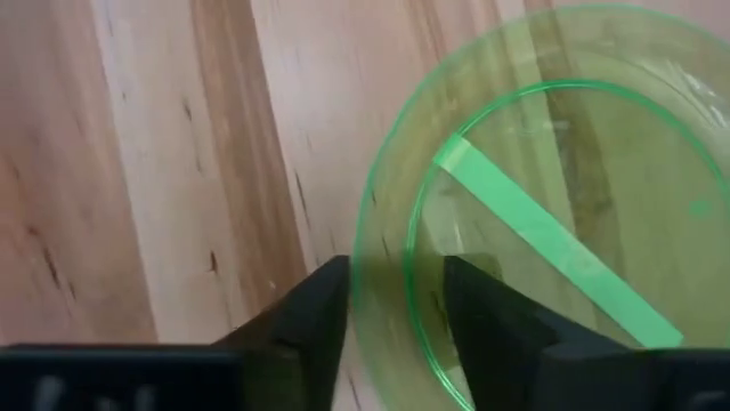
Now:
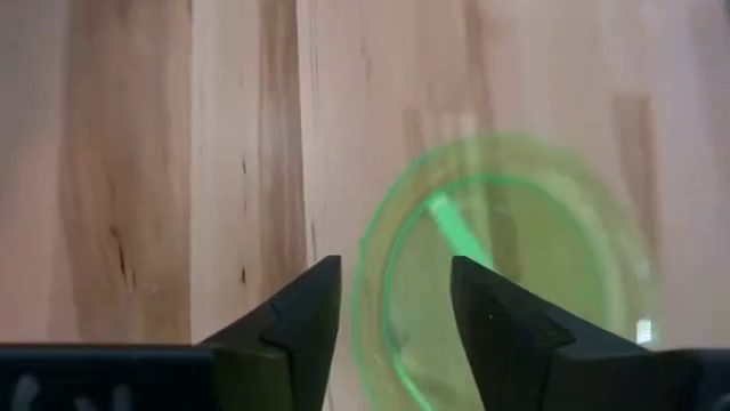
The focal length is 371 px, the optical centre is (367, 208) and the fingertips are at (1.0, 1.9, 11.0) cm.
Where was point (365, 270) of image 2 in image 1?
[377, 226]
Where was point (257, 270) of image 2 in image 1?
[229, 248]
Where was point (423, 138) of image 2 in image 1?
[442, 29]
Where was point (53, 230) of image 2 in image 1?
out of view
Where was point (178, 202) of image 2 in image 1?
[108, 176]
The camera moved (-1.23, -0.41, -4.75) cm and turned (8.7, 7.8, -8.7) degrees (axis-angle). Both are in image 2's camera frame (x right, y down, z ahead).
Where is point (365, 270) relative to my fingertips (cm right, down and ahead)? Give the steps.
In image 1: (377, 226)
Lens distortion: small
Corrected for the turn = (377, 226) rotated by (-8.7, -7.8, 8.7) degrees = (319, 281)
Shift in x = 319 - 365 = -46 px
Pixels from centre = 319 - 367 = -48 px
Depth = (focal length * move right - pixels from centre * move ahead) / shift = (371 * (-1.23) - (-48) * (-4.75)) / (-46) = (-456.33 - 228) / (-46) = -684.33 / (-46) = 14.9 cm
Right of the camera = (x - centre x) * depth / focal length = (365 - 367) * 14.9 / 371 = -0.1 cm
Down from the camera = (y - centre y) * depth / focal length = (270 - 208) * 14.9 / 371 = 2.5 cm
Offset = (right, down, depth) - fingertips = (-0.1, 2.5, 14.9) - (1.0, 1.9, 11.0) = (-1.1, 0.6, 3.9) cm
If I closed now, would that point be between the fingertips? no
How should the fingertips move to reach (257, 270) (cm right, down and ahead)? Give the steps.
In image 1: (229, 248)
Lens distortion: small
Corrected for the turn = (229, 248) rotated by (-8.7, -7.8, 8.7) degrees = (154, 283)
Shift in x = 154 - 257 = -103 px
Pixels from centre = 154 - 367 = -213 px
Depth = (focal length * move right - pixels from centre * move ahead) / shift = (371 * (-1.23) - (-213) * (-4.75)) / (-103) = (-456.33 - 1011.75) / (-103) = -1468.08 / (-103) = 14.3 cm
Right of the camera = (x - centre x) * depth / focal length = (257 - 367) * 14.3 / 371 = -4.2 cm
Down from the camera = (y - centre y) * depth / focal length = (270 - 208) * 14.3 / 371 = 2.4 cm
Offset = (right, down, depth) - fingertips = (-4.2, 2.4, 14.3) - (1.0, 1.9, 11.0) = (-5.2, 0.5, 3.3) cm
If I closed now, would that point be between the fingertips? no
